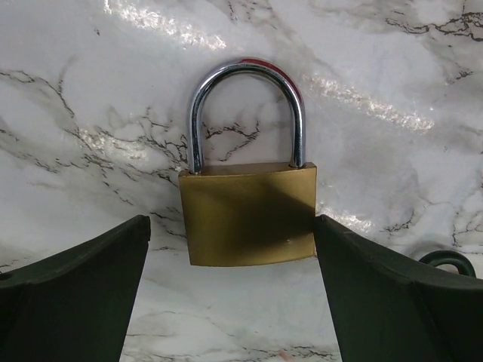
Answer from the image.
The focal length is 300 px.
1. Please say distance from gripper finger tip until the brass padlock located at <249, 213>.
The gap is 1.1 centimeters.
